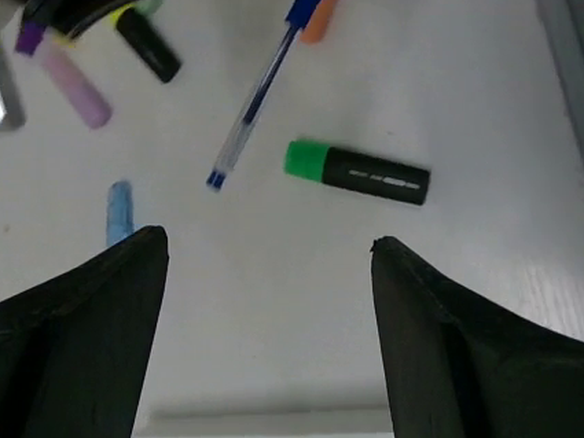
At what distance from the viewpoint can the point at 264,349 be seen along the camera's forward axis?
1.423 ft

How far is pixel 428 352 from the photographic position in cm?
9.3

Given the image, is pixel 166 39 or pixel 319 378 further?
pixel 166 39

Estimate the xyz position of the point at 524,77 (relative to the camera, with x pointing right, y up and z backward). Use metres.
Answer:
(0.143, 0.087, -0.327)

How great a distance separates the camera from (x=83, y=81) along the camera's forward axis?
500 mm

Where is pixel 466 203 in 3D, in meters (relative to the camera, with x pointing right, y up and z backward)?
(0.113, 0.010, -0.350)

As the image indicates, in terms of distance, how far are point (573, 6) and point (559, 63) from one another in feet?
0.112

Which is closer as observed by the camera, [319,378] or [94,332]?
[94,332]

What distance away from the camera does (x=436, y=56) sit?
35.0cm

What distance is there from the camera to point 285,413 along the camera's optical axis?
0.430 metres

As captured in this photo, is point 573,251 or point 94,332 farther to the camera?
point 573,251

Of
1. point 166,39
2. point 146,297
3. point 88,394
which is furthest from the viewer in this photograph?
point 166,39

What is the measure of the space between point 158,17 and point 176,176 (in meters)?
0.140

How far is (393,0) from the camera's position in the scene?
36.0 centimetres

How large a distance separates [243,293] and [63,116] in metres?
0.261

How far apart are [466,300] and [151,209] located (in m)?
0.412

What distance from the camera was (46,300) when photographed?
0.094 metres

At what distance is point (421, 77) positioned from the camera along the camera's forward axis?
1.169 ft

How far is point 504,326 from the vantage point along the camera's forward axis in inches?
3.36

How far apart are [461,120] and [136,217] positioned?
0.293 metres

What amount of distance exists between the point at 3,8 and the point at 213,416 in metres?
0.365

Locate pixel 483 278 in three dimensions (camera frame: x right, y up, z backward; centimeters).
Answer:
(12.2, -3.8, -34.9)

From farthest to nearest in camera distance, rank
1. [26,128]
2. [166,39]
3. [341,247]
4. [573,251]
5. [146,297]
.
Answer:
[26,128] → [166,39] → [341,247] → [573,251] → [146,297]
